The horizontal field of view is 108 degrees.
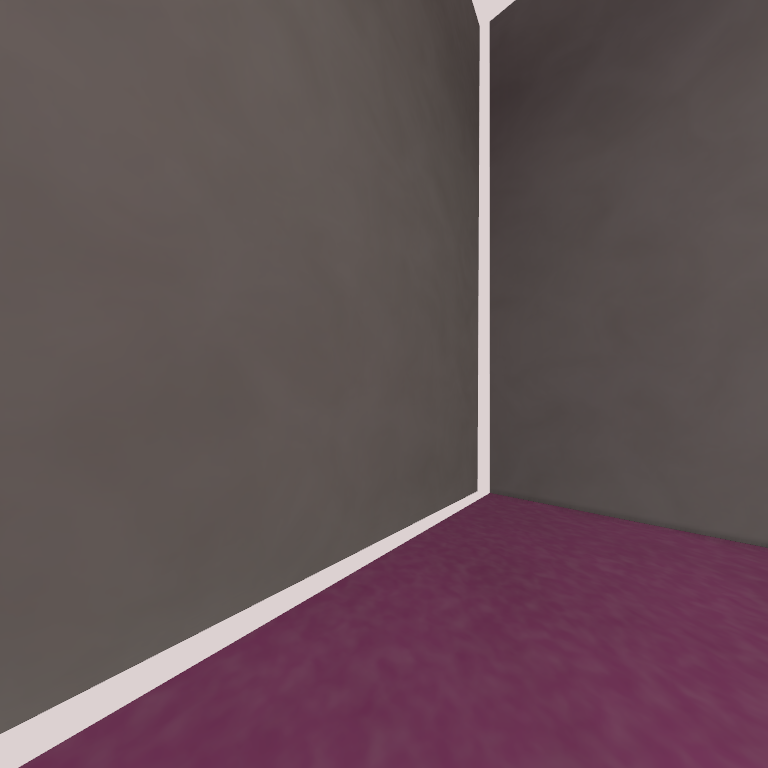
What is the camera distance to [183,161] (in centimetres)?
62.2

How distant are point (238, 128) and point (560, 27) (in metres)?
2.999

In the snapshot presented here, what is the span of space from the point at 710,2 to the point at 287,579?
141.31 inches

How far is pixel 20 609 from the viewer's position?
42.6 centimetres

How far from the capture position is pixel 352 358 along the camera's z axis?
1.029 m

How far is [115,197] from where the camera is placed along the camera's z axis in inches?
20.88

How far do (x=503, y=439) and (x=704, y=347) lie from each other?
44.64 inches

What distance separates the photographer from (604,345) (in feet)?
5.511

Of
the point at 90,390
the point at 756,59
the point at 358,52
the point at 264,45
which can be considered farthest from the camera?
the point at 756,59

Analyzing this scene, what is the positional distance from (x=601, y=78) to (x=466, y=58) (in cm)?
102.1

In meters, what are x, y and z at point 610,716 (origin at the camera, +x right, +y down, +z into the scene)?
(0.392, 0.575, 0.475)

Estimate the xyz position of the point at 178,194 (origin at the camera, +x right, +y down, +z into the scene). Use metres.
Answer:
(-0.458, -0.422, 0.612)

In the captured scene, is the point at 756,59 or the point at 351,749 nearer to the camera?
the point at 351,749

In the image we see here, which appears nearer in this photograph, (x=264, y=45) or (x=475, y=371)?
(x=264, y=45)

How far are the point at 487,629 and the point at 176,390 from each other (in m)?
0.909

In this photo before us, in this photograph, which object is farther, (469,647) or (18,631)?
(469,647)

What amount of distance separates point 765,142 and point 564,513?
2165mm

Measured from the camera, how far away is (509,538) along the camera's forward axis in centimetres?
120.0

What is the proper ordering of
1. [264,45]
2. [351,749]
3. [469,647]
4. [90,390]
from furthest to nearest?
[264,45] → [469,647] → [90,390] → [351,749]

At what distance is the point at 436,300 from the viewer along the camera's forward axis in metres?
1.601

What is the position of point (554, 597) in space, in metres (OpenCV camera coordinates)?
(0.496, 0.621, 0.800)

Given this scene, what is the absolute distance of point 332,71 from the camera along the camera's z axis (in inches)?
39.60

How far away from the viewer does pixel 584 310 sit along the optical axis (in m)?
1.765
